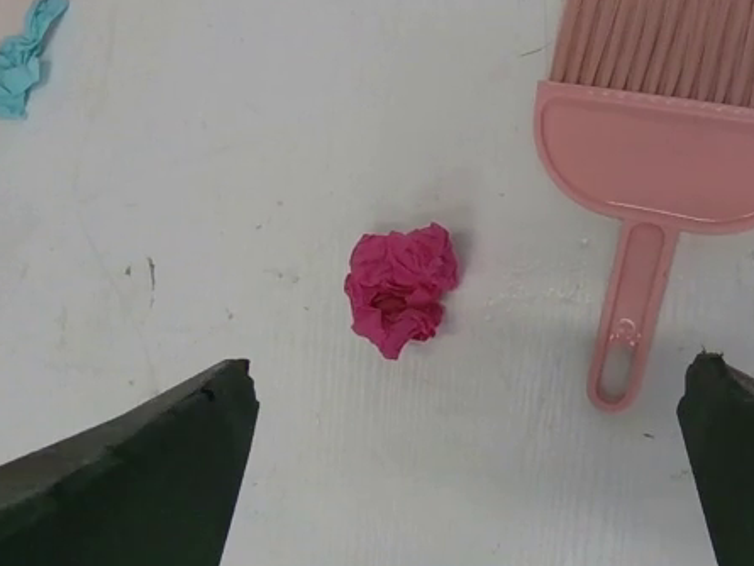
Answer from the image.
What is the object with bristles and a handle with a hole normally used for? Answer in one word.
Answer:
Sweeping
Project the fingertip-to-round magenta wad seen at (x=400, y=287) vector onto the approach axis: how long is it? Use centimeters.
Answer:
12.2 cm.
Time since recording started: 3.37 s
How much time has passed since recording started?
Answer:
3.37 seconds have passed since recording started.
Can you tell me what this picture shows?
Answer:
A pink brush and crumpled magenta and light blue wads lie on a scuffed white surface, with dark gripper fingers at the lower edges.
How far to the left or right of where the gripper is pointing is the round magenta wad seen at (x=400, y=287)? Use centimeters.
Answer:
3.1 cm left.
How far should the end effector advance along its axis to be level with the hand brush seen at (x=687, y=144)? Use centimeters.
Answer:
15.3 cm.
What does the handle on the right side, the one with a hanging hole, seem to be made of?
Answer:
Smooth plastic
